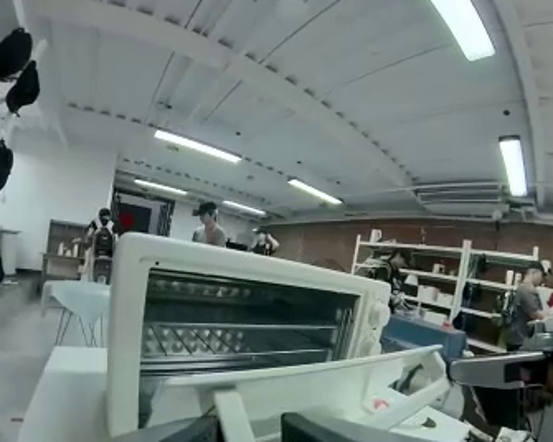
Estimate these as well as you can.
Prompt: Estimate the distance from the camera to the spot at pixel 169,73. Use cm.
Response: Roughly 253 centimetres from the viewpoint.

Prompt: So how far is the spot at pixel 250,154 from the point at 245,439? Use cm.
Response: Roughly 457 centimetres.

Prompt: Range to the spot at pixel 94,286? Use cm.
Response: 161 centimetres, roughly.

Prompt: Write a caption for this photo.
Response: A white toaster oven stands in a busy workshop with people and shelves in the background.

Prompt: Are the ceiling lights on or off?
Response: on

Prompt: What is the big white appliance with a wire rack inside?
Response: oven

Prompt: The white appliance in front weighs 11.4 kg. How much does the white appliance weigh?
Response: The white appliance weighs 11.4 kg.

Prompt: Does the point at 245,439 lie farther from the camera than the spot at pixel 365,192? True or false?
Response: False

